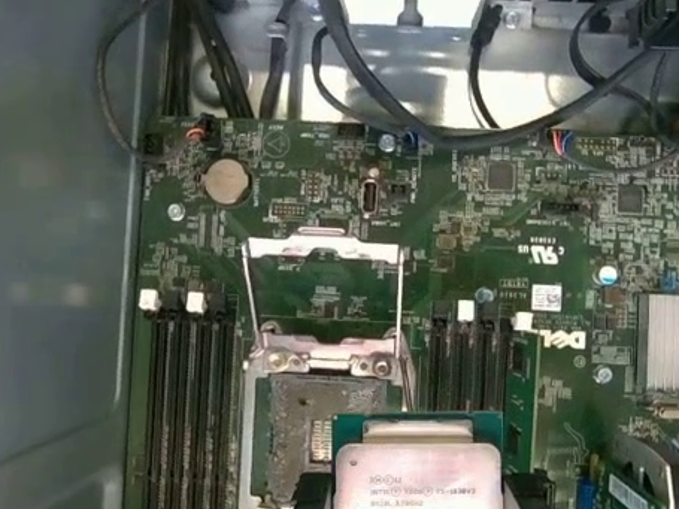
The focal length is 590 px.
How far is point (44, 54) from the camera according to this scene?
0.201 m

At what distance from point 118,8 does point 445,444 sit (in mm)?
217

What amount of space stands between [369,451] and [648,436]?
16.4 cm

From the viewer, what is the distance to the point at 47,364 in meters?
0.214

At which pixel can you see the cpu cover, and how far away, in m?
(326, 290), 0.267 m

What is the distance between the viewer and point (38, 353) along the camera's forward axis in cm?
20.9

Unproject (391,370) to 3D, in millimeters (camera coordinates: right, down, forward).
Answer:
(23, 51, 256)

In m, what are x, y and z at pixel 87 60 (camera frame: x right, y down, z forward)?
(-0.095, -0.073, 0.230)

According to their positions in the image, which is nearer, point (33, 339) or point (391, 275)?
point (33, 339)

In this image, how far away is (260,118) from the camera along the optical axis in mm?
284

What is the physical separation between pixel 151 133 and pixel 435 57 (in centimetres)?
13.5

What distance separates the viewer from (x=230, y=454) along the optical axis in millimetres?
267

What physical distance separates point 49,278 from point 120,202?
59 mm

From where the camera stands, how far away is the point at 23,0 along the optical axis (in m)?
0.188

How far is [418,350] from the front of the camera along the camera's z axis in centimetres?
26.1

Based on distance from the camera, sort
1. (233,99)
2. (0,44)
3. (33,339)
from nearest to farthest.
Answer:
(0,44) < (33,339) < (233,99)

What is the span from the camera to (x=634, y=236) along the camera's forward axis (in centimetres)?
25.4

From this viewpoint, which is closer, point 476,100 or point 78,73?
point 78,73
